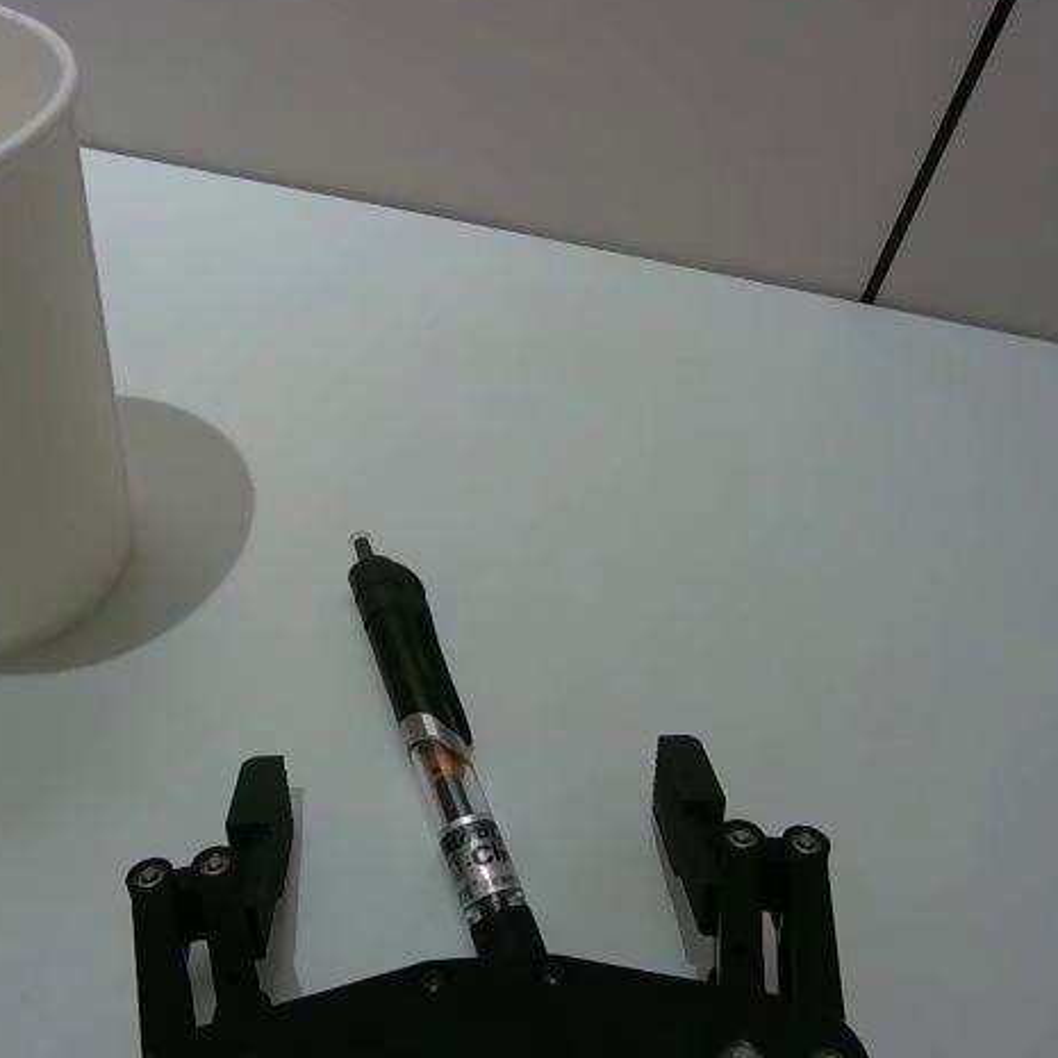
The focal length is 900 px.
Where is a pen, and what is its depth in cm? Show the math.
Position in the image: (390, 592)
Endpoints: (410, 757), (470, 737)
Span in pixels = sqrt((470 - 410)^2 + (757 - 737)^2) = 63 px
True span: about 1.4 cm
Distance = focal length * true span / span in pixels = 900 * 1.4 / 63 = 20.0 cm
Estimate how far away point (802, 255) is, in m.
0.31
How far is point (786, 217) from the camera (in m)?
0.30
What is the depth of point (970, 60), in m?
0.26
